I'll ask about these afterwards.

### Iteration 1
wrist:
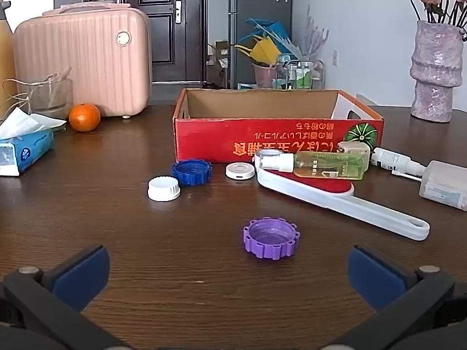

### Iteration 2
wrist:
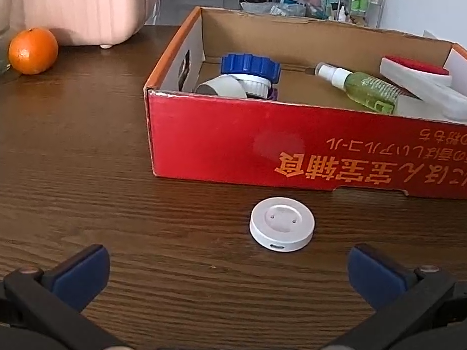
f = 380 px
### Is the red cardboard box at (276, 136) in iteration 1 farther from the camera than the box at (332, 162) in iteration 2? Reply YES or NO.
YES

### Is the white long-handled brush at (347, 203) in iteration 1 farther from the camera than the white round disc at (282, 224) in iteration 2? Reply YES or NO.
YES

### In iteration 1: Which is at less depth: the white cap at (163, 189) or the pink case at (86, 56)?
white cap

